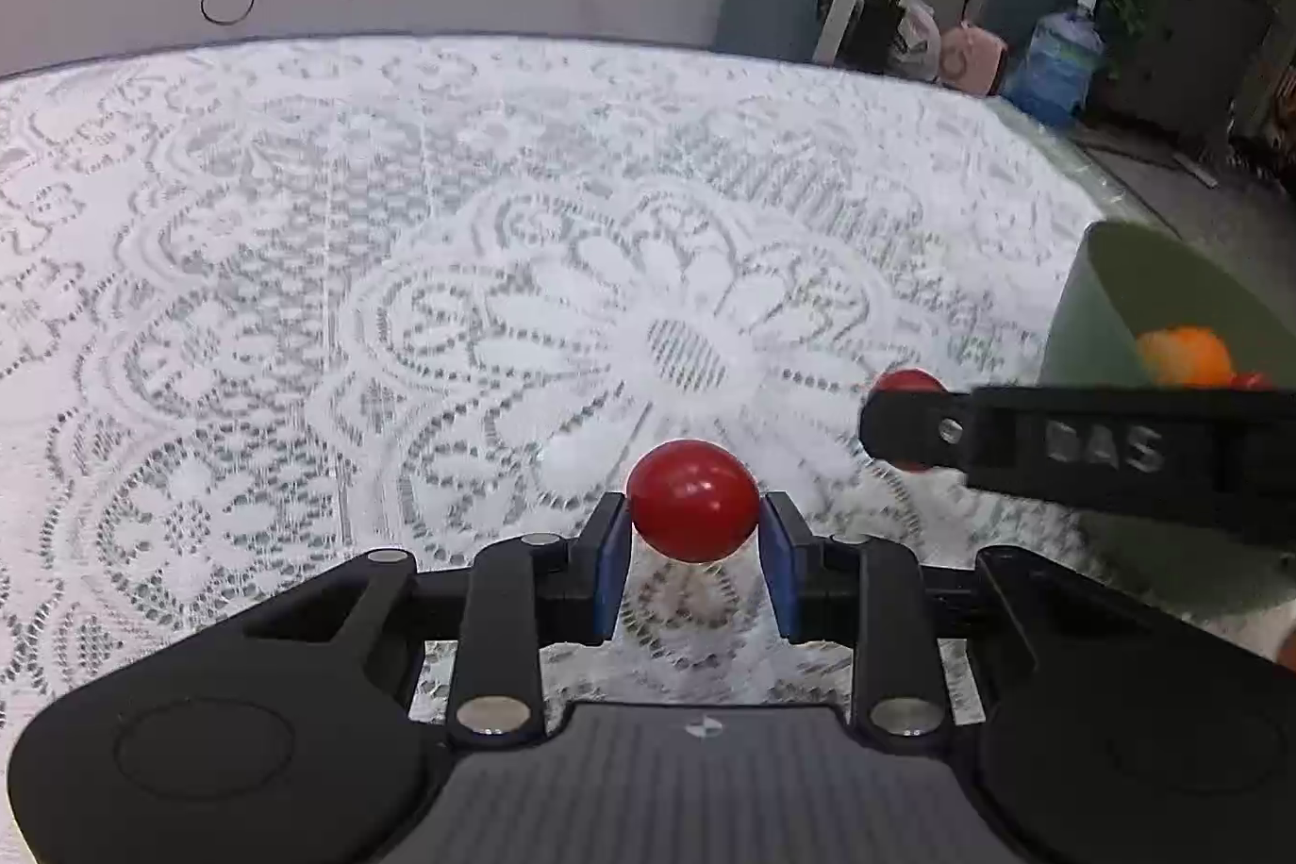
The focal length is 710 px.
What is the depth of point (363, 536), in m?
0.175
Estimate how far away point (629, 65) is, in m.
0.464
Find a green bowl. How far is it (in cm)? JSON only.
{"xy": [1131, 281], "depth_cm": 29.9}
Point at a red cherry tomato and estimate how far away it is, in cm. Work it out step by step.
Position in the image: (696, 503)
Edges: (646, 454), (739, 548)
Size in pixels = sqrt((739 - 646)**2 + (548 - 454)**2) = 132 px
Actual size ~ 2.9 cm
Depth = focal length * actual size / size in pixels = 710 * 2.9 / 132 = 15.6 cm
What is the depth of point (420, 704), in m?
0.142
